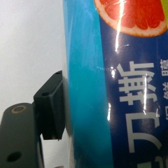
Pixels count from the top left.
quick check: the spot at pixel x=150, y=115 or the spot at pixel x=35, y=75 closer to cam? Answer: The spot at pixel x=150, y=115
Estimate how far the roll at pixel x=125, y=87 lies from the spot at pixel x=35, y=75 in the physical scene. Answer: Roughly 11.3 centimeters
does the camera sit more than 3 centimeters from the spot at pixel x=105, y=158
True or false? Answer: True
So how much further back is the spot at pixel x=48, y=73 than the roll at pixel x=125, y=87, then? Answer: Roughly 9.0 centimeters
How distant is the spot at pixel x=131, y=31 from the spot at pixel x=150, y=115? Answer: Roughly 3.8 centimeters
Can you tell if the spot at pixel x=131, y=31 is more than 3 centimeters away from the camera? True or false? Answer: True
